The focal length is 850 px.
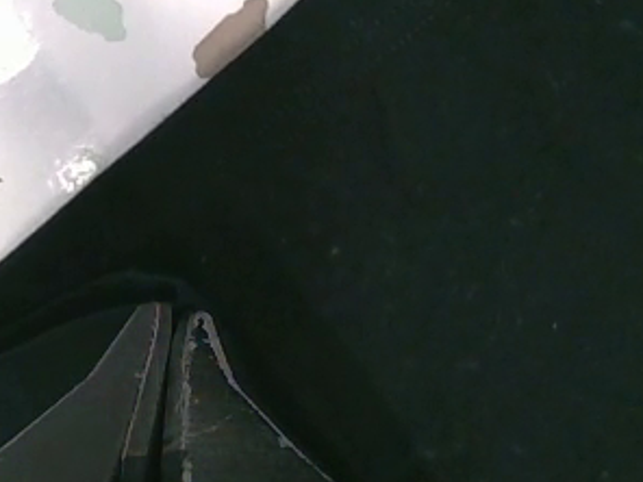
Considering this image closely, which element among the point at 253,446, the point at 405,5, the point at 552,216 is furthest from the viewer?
the point at 552,216

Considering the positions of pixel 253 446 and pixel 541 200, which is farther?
pixel 541 200

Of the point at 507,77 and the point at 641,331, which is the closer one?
the point at 507,77

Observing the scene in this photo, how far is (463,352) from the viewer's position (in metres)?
0.207

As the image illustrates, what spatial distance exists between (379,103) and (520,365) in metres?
0.073

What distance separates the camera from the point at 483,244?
0.198 m

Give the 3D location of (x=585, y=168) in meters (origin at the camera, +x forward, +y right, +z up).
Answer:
(0.195, 0.058, 0.016)

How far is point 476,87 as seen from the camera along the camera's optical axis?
0.186m

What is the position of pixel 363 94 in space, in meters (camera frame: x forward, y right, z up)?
(0.183, 0.009, 0.032)

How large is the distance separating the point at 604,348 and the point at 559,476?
3.6 centimetres

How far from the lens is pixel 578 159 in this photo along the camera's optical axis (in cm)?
19.4

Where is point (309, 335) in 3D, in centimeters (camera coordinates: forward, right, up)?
(20.0, -0.3, -2.2)

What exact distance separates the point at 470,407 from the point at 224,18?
109mm

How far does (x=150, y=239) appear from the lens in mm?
187

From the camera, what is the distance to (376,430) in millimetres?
211

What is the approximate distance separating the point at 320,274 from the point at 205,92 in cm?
4.9

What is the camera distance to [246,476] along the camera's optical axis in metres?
0.080

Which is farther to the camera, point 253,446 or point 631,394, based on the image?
point 631,394

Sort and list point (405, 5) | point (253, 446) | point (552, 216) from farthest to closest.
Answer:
point (552, 216), point (405, 5), point (253, 446)

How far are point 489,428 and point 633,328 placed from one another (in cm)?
4.1

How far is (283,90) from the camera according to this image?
0.590ft

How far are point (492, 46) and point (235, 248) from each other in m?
0.071

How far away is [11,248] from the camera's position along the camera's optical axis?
186 millimetres
